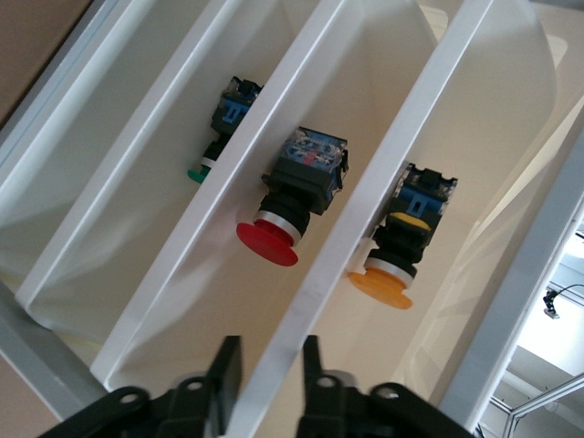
how about point (126, 172), is it farther than 20 inches from the camera
(Y/N)
=> N
how about point (318, 406), is it farther than 6 inches from the camera
(Y/N)
=> N
how about point (234, 278), is it farther than 6.1 inches from the camera
(Y/N)
=> Y
how about point (208, 353), is it farther than 5.2 inches from the camera
(Y/N)
=> Y
